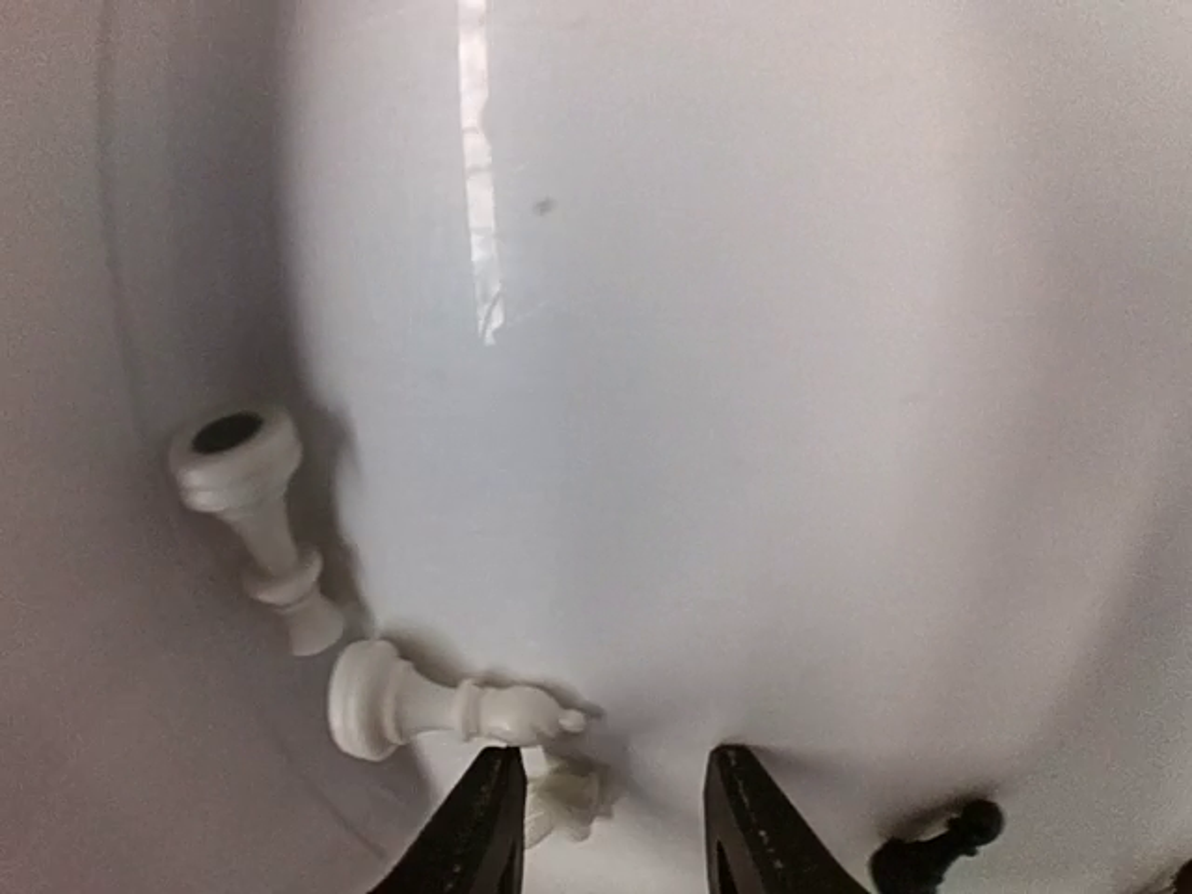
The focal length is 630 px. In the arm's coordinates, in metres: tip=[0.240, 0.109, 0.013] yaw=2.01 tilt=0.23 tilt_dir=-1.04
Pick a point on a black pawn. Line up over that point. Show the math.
Black pawn: at (904, 866)
Spot straight below the gripper: (620, 764)
Offset right in the picture ~ 0.052 m
Offset up in the picture ~ -0.012 m
Picture right, in the arm's axes = (cos(yaw), sin(yaw)) = (cos(2.01), sin(2.01)) = (-0.425, 0.905)
Picture up, in the arm's axes = (-sin(yaw), cos(yaw)) = (-0.905, -0.425)
Move = offset right * picture right + offset up * picture up = 0.052 * (-0.425, 0.905) + (-0.012) * (-0.905, -0.425) = (-0.011, 0.052) m
New position = tip + move = (0.240, 0.109) + (-0.011, 0.052) = (0.229, 0.161) m
Distance to move = sqrt((-0.011)**2 + 0.052**2) = 0.053 m
Lined up before the move (within 0.02 m)? 0.053 >= 0.02, so no
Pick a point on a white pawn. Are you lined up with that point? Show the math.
White pawn: at (233, 460)
Spot straight below the gripper: (620, 764)
Offset right in the picture ~ -0.047 m
Offset up in the picture ~ 0.058 m
Picture right, in the arm's axes = (cos(yaw), sin(yaw)) = (cos(2.01), sin(2.01)) = (-0.425, 0.905)
Picture up, in the arm's axes = (-sin(yaw), cos(yaw)) = (-0.905, -0.425)
Move = offset right * picture right + offset up * picture up = -0.047 * (-0.425, 0.905) + 0.058 * (-0.905, -0.425) = (-0.033, -0.067) m
New position = tip + move = (0.240, 0.109) + (-0.033, -0.067) = (0.207, 0.042) m
Distance to move = sqrt((-0.033)**2 + (-0.067)**2) = 0.075 m
Lined up (within 0.02 m)? 0.075 >= 0.02, so no
